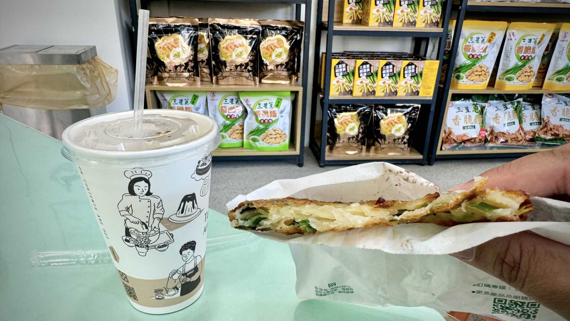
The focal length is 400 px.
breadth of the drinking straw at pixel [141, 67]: 0.2 inches.
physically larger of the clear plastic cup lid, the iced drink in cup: The iced drink in cup.
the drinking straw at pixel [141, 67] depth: 10.1 inches.
